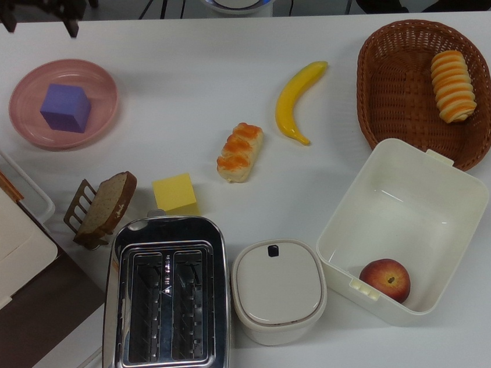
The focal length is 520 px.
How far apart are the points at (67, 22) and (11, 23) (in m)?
0.09
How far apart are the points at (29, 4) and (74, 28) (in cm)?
6.4
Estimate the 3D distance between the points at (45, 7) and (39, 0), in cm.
1.2
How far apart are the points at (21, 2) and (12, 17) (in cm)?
7.1
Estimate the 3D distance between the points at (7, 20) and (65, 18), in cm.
9.5
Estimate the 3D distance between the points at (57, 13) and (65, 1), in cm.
3.2
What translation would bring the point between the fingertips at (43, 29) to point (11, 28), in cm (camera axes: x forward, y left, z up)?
-0.8, 4.2, 0.0
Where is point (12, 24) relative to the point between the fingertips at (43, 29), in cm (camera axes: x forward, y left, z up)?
-0.7, 4.2, 0.6
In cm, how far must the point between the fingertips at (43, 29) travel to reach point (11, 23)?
4.3
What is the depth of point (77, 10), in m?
0.69
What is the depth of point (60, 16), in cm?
70.6
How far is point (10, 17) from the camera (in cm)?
74.2
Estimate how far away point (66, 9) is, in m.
0.71
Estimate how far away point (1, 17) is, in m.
0.72
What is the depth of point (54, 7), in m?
0.69
